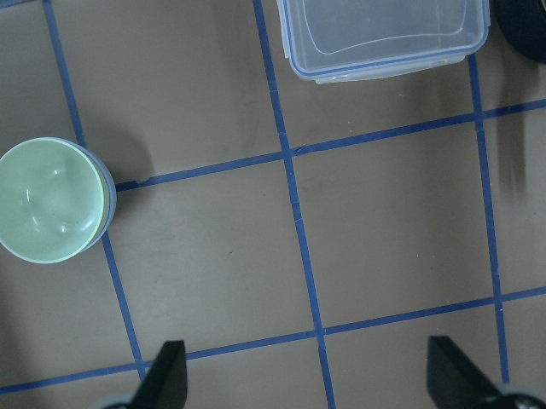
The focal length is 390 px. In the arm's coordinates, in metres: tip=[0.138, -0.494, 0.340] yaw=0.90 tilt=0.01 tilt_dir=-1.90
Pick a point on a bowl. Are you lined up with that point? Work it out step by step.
Bowl: pixel (57, 200)
Spot straight below the gripper: (288, 224)
Error right in the picture ≈ -0.283 m
Error up in the picture ≈ 0.036 m
Picture right, in the arm's axes = (cos(yaw), sin(yaw)) = (cos(0.90), sin(0.90)) = (0.622, 0.783)
Picture up, in the arm's axes = (-sin(yaw), cos(yaw)) = (-0.783, 0.622)
Move = error right * picture right + error up * picture up = -0.283 * (0.622, 0.783) + 0.036 * (-0.783, 0.622) = (-0.204, -0.199) m
Goal = tip + move = (0.138, -0.494) + (-0.204, -0.199) = (-0.066, -0.693) m
Length of the move = sqrt((-0.204)^2 + (-0.199)^2) = 0.285 m
Lined up (within 0.02 m)? 0.285 >= 0.02, so no
